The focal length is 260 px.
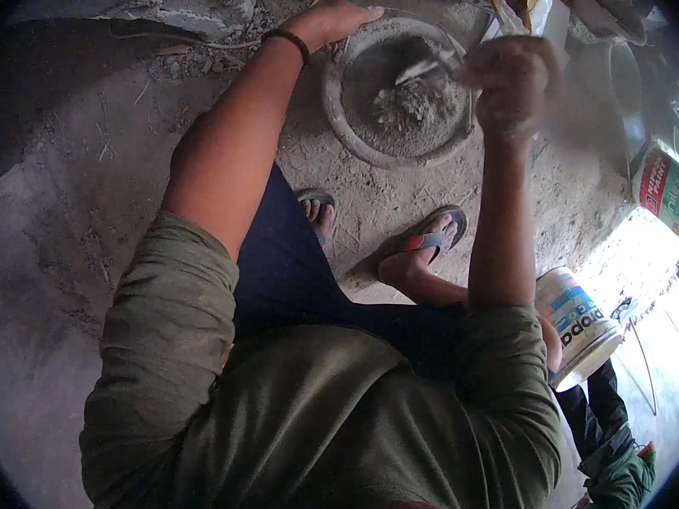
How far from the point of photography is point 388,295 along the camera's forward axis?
0.741 meters

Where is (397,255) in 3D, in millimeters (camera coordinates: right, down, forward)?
(138, 3, 610)

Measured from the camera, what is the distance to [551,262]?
27.74 inches

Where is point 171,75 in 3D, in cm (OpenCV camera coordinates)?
(-36.7, -39.1, 38.0)

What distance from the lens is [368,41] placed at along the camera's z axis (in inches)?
11.41

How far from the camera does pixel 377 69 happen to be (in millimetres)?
341

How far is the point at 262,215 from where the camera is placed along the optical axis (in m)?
0.302

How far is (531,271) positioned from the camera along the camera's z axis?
25.4 centimetres

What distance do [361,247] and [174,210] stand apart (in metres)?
0.515

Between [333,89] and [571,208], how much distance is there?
2.639ft

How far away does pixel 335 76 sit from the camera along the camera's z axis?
0.993 feet

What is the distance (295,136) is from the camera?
0.501m

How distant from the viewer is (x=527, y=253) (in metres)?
0.239

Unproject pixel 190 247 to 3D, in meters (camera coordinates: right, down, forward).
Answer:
(-0.110, -0.004, 0.170)

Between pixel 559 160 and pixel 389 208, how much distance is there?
53.3 centimetres

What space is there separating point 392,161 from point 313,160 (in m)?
0.213

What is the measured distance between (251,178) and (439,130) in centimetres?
29.8
